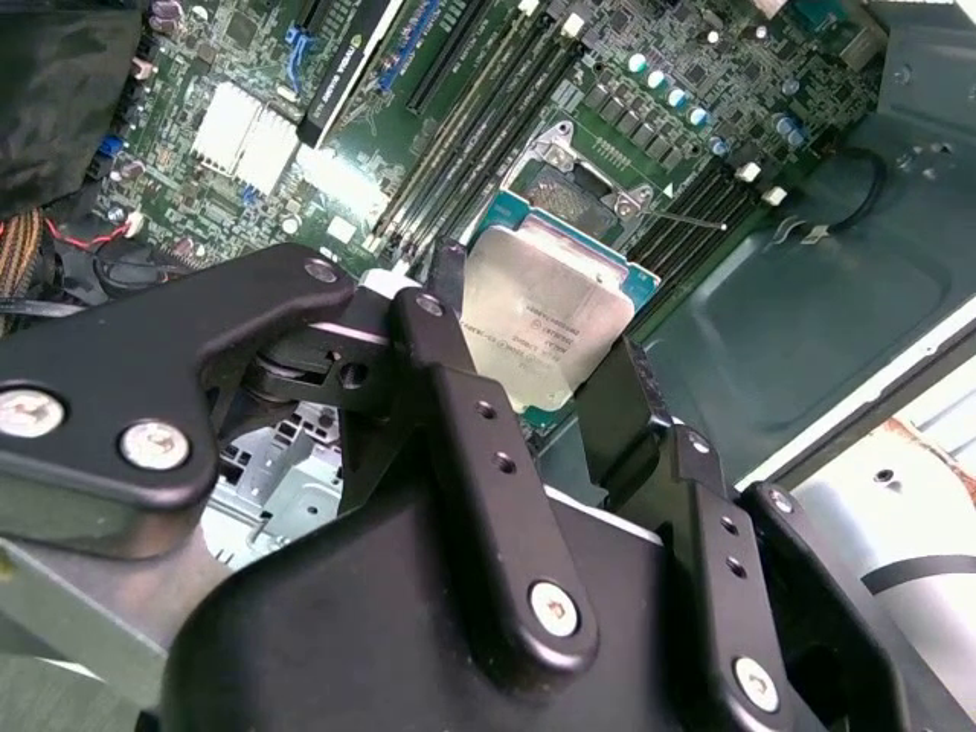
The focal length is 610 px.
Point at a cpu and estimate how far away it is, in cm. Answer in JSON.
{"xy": [548, 324], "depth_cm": 15.1}
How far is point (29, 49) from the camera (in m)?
0.21
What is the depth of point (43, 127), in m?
0.24
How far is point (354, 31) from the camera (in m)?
0.23
